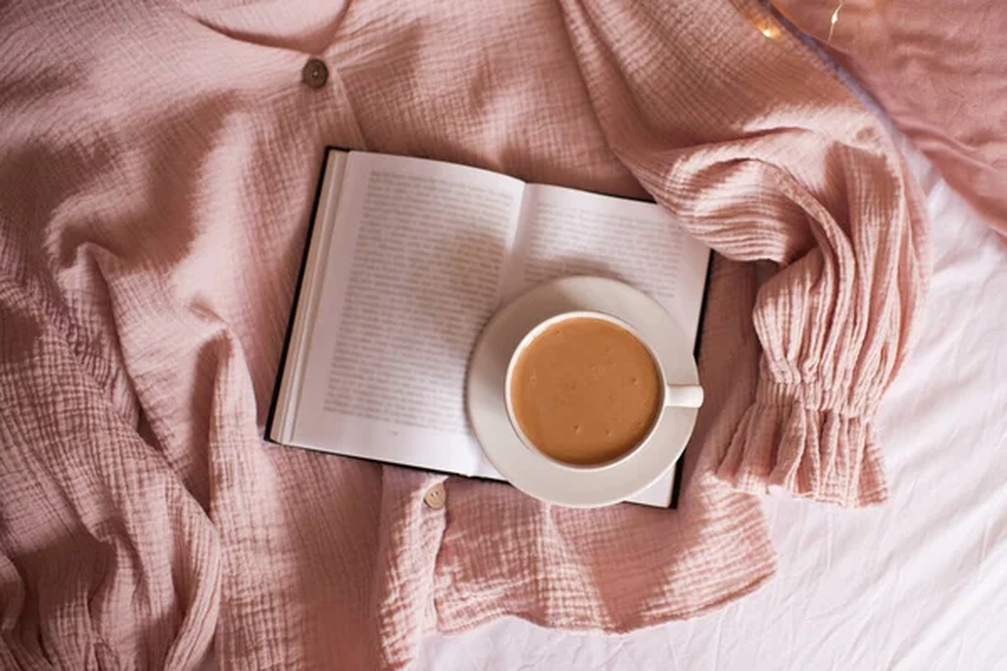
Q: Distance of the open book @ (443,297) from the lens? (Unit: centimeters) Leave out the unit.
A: 83.1
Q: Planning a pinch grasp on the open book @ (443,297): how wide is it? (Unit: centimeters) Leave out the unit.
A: 27.4
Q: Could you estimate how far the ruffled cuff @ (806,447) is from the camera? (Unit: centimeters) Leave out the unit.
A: 80.9
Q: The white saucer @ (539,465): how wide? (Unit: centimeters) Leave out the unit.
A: 14.9
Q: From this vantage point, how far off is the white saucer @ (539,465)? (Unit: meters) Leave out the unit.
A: 0.802
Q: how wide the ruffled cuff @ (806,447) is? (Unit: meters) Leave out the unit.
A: 0.096
